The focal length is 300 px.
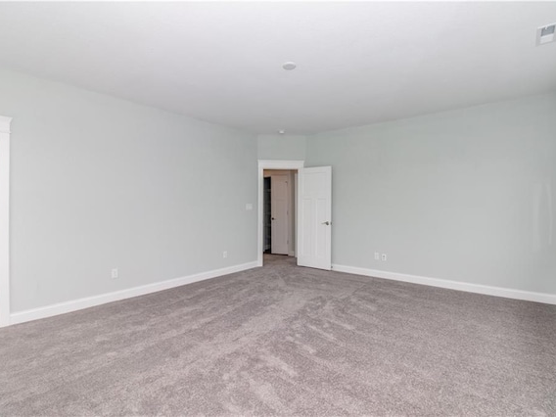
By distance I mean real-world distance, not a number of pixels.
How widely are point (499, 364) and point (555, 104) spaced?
3348mm

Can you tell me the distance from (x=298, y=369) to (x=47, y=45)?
3456 millimetres

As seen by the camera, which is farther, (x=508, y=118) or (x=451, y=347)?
(x=508, y=118)

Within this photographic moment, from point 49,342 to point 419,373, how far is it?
10.5 feet

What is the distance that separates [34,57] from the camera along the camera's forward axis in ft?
9.29

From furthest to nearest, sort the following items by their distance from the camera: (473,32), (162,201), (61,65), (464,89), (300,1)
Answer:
1. (162,201)
2. (464,89)
3. (61,65)
4. (473,32)
5. (300,1)

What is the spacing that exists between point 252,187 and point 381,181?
7.84ft

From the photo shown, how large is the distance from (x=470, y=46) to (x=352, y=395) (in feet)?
9.79

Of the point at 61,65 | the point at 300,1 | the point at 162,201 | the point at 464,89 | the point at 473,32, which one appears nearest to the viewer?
the point at 300,1

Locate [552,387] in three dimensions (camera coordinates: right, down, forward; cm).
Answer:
(193, 126, 217)

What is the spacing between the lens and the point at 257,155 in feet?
19.9

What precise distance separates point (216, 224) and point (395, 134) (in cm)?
340

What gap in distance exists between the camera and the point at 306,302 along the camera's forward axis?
3.89 metres

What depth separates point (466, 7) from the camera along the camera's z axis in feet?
7.09

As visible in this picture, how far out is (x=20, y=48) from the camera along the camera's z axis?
267 centimetres

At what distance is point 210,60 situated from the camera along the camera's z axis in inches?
113

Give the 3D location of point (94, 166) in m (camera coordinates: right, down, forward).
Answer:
(-2.29, -0.52, 3.73)

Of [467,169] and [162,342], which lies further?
[467,169]

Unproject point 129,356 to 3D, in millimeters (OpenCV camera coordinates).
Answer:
(-1236, 1234, 2493)

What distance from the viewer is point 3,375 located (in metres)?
2.20

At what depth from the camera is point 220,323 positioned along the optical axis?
319 cm

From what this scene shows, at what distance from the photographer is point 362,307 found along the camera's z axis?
3.74 m

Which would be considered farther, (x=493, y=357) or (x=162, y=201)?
(x=162, y=201)
